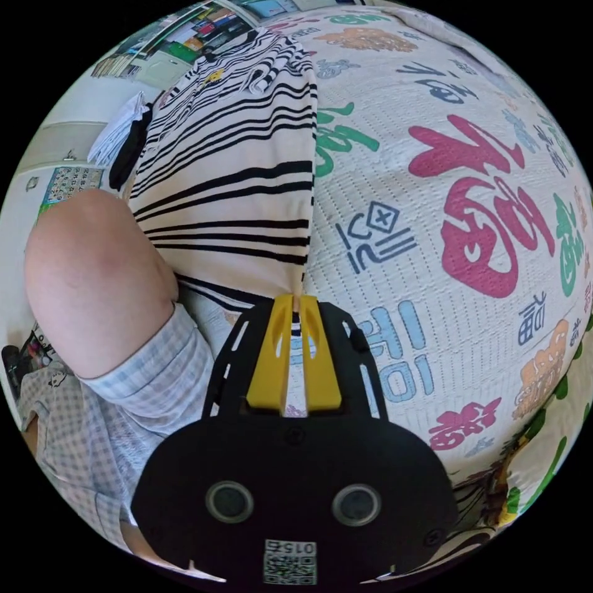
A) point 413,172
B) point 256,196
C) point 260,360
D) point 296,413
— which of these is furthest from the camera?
point 296,413

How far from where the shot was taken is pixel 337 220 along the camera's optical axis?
0.465 ft

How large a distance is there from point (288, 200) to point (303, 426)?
0.17 meters

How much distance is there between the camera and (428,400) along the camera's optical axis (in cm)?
13.7

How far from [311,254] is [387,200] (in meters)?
0.08

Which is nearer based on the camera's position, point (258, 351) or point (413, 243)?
point (258, 351)

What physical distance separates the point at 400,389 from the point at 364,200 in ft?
0.61

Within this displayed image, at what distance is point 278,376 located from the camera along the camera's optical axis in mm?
68

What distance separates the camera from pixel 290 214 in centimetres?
15.2

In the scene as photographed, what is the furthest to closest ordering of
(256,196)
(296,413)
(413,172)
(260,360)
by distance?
(296,413) > (256,196) > (413,172) > (260,360)

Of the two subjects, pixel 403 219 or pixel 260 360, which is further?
pixel 403 219

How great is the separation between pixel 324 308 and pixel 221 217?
164mm

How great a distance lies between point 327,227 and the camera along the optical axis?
5.75 inches

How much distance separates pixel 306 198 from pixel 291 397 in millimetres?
228

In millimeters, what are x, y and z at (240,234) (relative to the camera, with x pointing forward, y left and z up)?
(178, 61, 67)

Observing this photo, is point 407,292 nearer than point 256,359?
No

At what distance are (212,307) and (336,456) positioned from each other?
235 millimetres

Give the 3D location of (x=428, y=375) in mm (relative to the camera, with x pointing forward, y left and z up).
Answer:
(134, -132, -78)

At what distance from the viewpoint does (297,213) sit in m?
0.15

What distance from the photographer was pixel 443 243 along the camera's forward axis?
11.1 cm

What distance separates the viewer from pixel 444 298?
118 mm

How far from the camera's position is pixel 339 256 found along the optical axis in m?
0.15

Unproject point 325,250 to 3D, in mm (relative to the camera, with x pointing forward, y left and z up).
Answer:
(152, -26, 41)
